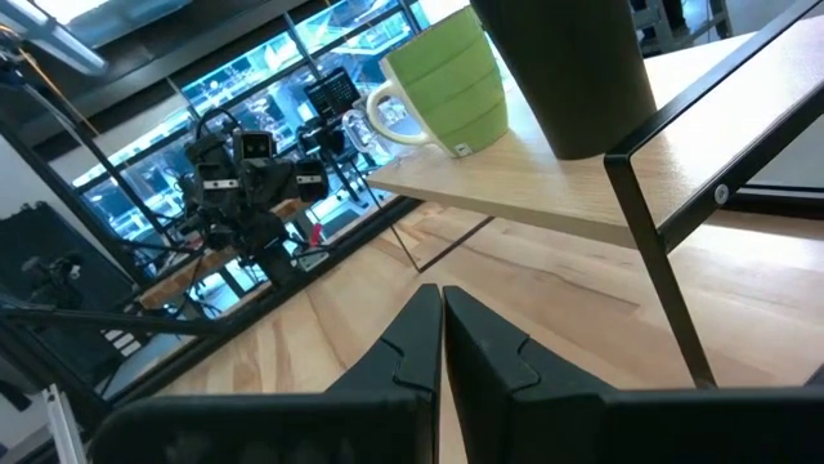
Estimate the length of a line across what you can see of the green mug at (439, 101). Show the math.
True size ≈ 10.0 cm
Opposite edges: (410, 43), (466, 155)
Apparent size = √((466 − 410)² + (155 − 43)²) = 125 px
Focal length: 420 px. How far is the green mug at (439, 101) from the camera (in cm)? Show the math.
Depth = focal length × true size / apparent size = 420 × 10.0 / 125 = 33.6 cm
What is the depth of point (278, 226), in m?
0.719
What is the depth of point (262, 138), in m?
0.596
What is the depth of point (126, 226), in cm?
317.4
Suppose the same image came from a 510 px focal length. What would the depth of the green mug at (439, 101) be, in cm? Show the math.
Depth = focal length × true size / apparent size = 510 × 10.0 / 125 = 40.8 cm
